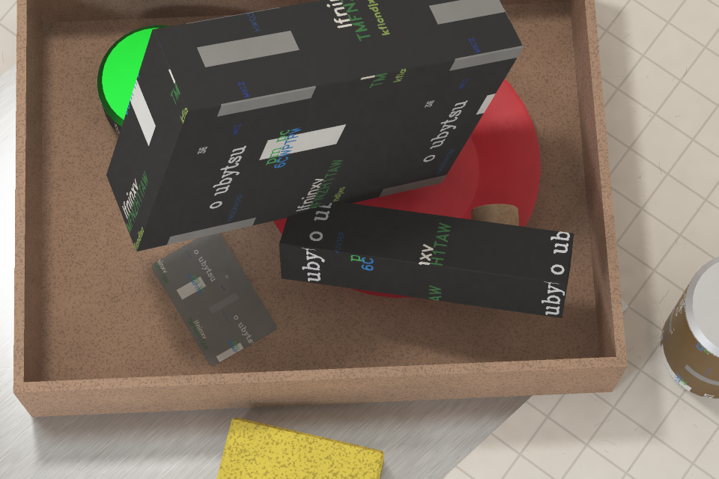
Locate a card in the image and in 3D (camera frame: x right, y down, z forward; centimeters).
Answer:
(214, 297), at (-10.1, 4.1, 132.4)

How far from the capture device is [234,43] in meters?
1.119

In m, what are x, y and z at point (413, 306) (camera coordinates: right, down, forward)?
(0.037, 0.047, 1.324)

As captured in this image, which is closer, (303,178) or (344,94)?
(344,94)

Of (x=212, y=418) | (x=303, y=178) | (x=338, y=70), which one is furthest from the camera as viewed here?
(x=212, y=418)

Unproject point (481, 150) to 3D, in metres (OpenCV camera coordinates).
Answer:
(0.087, -0.064, 1.353)

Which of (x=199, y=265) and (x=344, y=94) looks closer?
(x=344, y=94)

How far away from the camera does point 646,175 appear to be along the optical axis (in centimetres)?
135.7

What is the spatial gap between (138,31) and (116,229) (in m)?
0.142

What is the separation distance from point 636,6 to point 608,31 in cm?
2.9

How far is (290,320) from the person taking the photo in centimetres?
132.0

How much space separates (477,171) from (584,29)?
0.125 metres

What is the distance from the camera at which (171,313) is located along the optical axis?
1321 millimetres

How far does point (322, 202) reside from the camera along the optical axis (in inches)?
49.87

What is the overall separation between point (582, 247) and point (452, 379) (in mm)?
156

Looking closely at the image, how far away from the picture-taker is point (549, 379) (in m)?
1.264

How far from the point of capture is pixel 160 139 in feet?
3.725

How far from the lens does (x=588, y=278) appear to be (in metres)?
1.330
